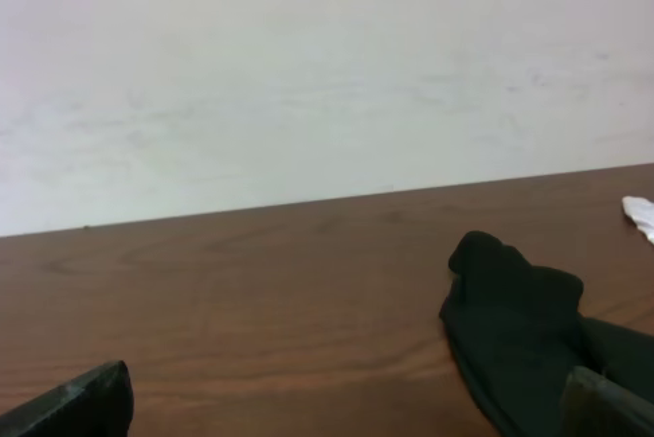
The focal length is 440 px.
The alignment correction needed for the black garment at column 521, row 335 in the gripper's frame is 12.3 centimetres to the right and 11.8 centimetres down.
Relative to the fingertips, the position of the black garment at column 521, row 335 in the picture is higher.
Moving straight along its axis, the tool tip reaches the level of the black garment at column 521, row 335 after 18.2 centimetres.
